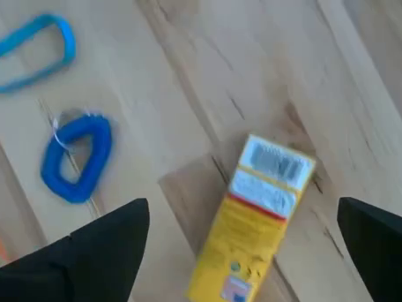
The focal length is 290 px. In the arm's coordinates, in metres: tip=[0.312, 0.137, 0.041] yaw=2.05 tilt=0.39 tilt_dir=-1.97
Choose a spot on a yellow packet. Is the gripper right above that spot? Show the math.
Yellow packet: pixel (257, 224)
Spot straight below the gripper: (262, 191)
Gap right in the image ≈ -0.002 m
Gap up in the image ≈ -0.017 m
Image right, in the arm's axes = (cos(yaw), sin(yaw)) = (cos(2.05), sin(2.05)) = (-0.461, 0.887)
Image up, in the arm's axes = (-sin(yaw), cos(yaw)) = (-0.887, -0.461)
Move = gap right × image right + gap up × image up = -0.002 × (-0.461, 0.887) + (-0.017) × (-0.887, -0.461) = (0.016, 0.006) m
Goal = tip + move = (0.312, 0.137) + (0.016, 0.006) = (0.328, 0.143) m
Length of the move = √(0.016² + 0.006²) = 0.017 m
Lined up (within 0.02 m)? 0.017 < 0.02, so yes
